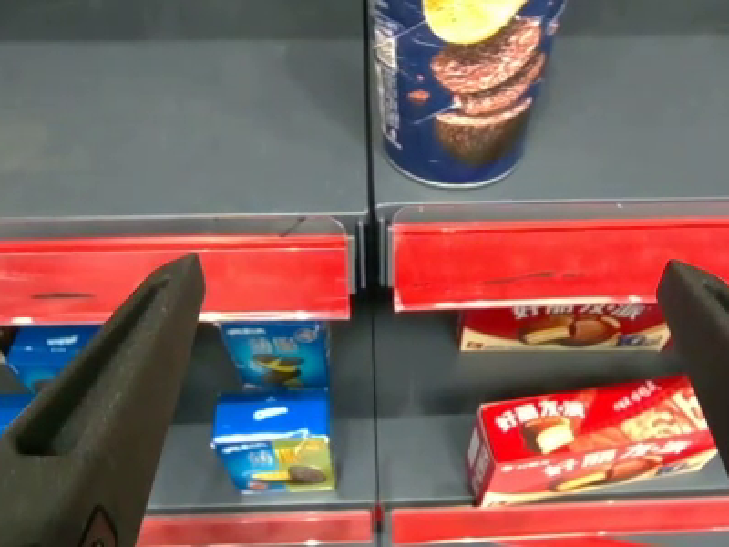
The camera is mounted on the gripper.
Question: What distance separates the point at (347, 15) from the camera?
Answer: 34.1cm.

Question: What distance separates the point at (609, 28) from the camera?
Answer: 33.1cm.

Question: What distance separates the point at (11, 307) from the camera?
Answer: 27.2cm.

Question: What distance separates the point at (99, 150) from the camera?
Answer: 28.3cm.

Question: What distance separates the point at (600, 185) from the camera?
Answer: 26.2cm.

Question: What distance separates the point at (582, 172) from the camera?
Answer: 26.7cm.

